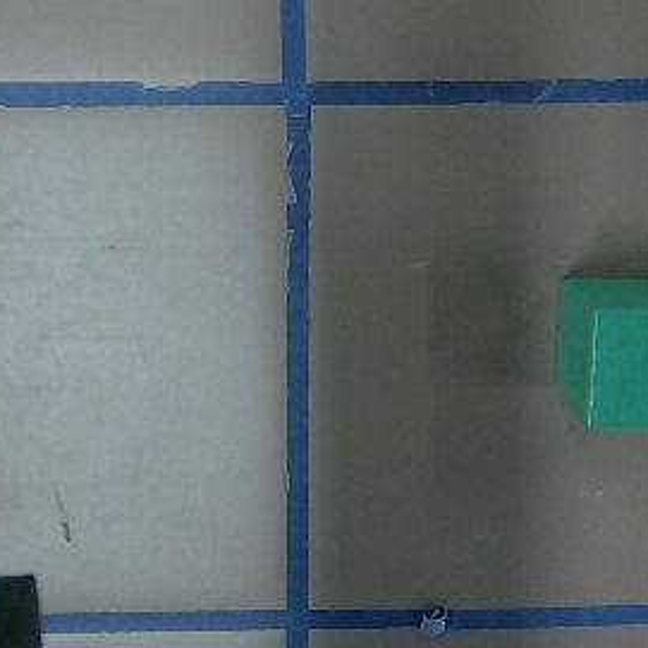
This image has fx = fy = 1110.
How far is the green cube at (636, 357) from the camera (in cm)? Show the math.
True size ≈ 6.2 cm
Edge pixels: (634, 428), (639, 279)
Size in pixels = √((639 - 634)² + (428 - 279)²) = 149 px
Depth = focal length × true size / size in pixels = 1110 × 6.2 / 149 = 46.2 cm
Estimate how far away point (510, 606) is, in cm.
50.2
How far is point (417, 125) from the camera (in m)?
0.460
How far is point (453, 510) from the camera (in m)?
0.492
